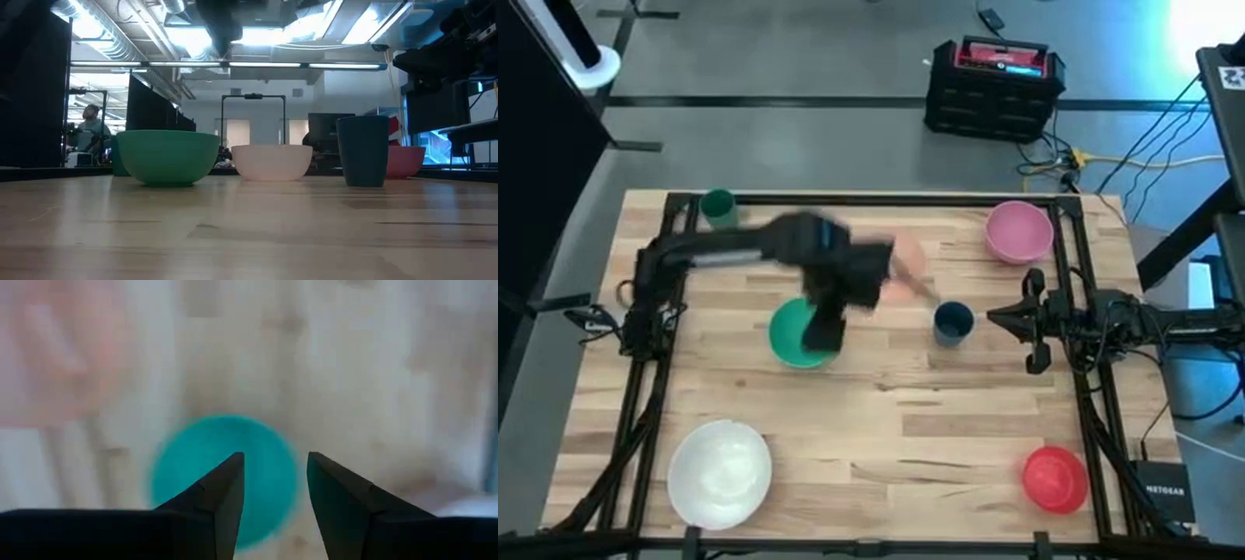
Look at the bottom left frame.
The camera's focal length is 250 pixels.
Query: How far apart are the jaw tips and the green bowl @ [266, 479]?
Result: Roughly 20 centimeters.
